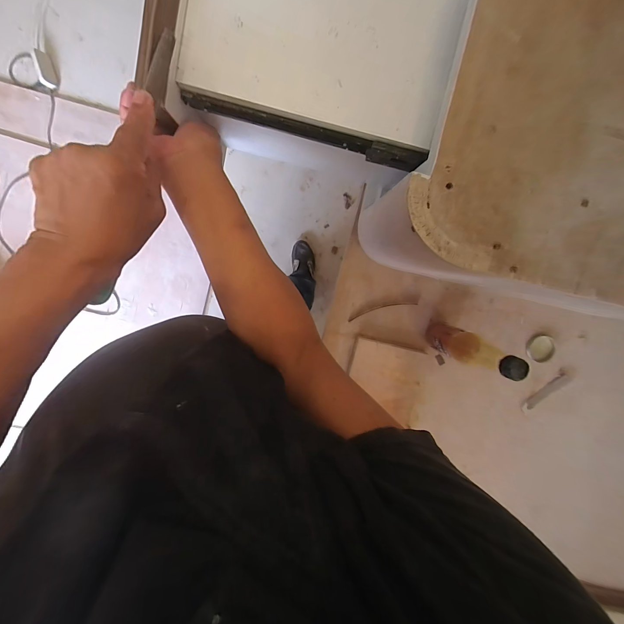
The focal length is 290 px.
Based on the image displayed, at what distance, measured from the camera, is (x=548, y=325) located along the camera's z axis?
0.614 meters

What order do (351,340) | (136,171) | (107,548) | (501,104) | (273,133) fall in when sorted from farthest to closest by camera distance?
(273,133) → (351,340) → (501,104) → (136,171) → (107,548)

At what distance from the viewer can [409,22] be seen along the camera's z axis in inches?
11.00

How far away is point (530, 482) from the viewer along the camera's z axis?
762mm

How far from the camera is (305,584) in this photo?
138 mm

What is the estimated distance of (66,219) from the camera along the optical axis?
0.220m

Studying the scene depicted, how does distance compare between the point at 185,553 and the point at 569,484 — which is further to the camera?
the point at 569,484

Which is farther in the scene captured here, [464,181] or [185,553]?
[464,181]

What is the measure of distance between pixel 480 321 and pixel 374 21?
1.623 ft

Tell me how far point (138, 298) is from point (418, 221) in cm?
135.3

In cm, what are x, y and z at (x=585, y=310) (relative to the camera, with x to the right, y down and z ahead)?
(52.0, -0.3, 54.6)

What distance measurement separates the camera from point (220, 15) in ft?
0.913

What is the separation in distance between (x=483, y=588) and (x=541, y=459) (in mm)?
757

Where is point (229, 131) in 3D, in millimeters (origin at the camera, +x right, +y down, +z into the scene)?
(-324, -710, 1118)

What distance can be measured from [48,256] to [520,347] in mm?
745

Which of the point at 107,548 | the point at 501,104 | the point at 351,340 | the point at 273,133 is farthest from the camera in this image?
the point at 273,133

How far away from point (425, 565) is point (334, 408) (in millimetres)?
114

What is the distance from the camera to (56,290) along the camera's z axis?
221 millimetres

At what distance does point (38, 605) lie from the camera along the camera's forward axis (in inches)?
4.90

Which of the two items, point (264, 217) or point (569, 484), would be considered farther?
point (264, 217)

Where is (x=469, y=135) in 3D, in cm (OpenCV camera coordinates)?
(15.2, -17.0, 27.3)

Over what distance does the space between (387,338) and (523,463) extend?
543mm

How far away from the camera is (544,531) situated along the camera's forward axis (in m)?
0.801
